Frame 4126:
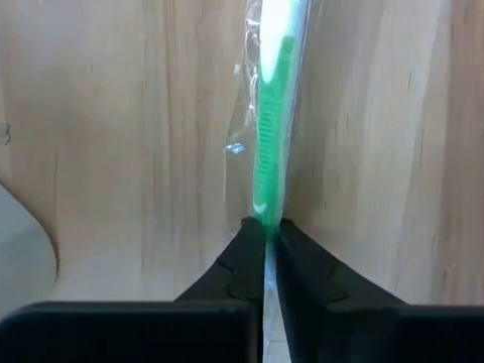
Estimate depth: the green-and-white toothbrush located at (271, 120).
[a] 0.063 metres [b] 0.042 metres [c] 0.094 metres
c

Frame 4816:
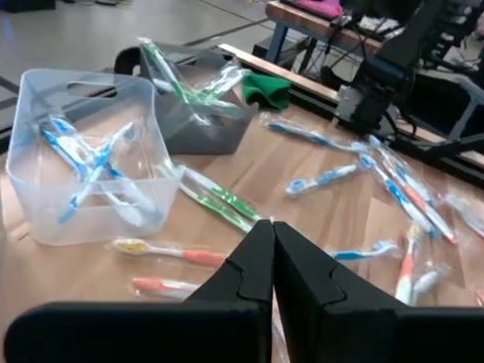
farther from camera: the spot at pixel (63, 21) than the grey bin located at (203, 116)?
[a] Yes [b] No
a

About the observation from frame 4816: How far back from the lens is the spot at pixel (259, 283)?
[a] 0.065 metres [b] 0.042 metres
a

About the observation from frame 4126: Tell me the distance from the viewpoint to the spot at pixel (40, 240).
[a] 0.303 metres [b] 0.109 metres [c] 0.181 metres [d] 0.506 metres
b

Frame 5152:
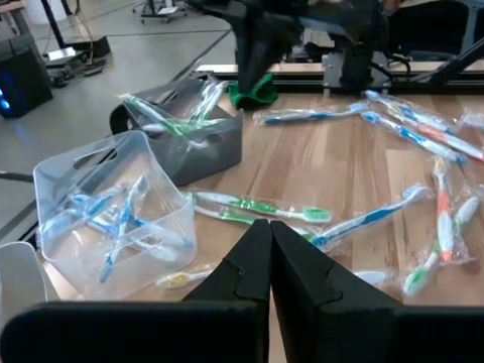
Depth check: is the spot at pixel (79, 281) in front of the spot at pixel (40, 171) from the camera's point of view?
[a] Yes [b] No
a

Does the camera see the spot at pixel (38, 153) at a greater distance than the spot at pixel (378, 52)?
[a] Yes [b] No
a

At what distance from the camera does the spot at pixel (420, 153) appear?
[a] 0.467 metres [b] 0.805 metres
a

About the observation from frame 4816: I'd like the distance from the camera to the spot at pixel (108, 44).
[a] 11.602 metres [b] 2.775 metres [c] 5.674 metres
b

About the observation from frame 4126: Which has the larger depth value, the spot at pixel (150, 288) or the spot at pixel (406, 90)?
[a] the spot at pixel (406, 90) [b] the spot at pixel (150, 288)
b

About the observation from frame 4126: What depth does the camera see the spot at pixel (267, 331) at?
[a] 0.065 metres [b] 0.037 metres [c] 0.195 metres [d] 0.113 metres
d

